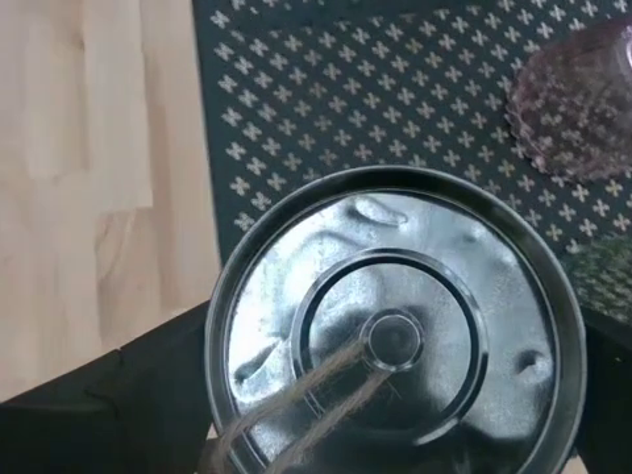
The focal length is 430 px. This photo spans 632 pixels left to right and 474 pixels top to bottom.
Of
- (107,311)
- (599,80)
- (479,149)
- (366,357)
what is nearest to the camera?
(366,357)

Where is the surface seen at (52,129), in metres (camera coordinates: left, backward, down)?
(0.204, -0.343, -0.083)

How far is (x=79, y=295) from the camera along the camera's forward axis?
32.6 cm

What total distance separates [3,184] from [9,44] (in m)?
0.115

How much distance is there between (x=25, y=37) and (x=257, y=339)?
1.268 ft

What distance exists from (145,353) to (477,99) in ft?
0.595

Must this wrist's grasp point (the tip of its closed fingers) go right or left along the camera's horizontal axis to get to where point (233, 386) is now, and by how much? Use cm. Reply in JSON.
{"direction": "left", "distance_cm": 3.4}

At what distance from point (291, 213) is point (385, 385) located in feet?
0.135

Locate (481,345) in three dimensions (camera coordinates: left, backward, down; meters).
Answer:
(-0.034, -0.086, 0.022)

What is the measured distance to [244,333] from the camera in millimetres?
92

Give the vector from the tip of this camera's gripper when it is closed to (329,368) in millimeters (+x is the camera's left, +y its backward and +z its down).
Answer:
(14, 21, 8)

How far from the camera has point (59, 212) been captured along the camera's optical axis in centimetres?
33.4

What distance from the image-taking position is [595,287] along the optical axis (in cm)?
16.0

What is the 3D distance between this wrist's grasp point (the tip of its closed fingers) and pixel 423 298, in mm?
21

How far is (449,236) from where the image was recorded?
91 millimetres

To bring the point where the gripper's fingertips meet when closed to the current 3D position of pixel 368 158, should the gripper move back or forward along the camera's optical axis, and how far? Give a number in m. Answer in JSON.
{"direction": "forward", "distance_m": 0.084}

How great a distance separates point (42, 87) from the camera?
348 mm

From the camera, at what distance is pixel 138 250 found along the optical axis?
32.8 centimetres

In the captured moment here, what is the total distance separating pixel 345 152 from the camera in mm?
193

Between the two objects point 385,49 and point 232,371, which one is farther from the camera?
point 385,49

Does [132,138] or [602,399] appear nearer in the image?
[602,399]

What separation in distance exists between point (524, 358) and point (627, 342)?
0.060 ft

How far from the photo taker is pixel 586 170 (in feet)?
0.590

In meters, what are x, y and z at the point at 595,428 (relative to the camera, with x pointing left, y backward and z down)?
(-0.054, -0.078, 0.037)

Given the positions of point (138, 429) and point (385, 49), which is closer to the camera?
point (138, 429)

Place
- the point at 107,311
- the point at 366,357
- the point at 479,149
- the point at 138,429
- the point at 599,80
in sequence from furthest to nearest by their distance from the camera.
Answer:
the point at 107,311 → the point at 479,149 → the point at 599,80 → the point at 366,357 → the point at 138,429
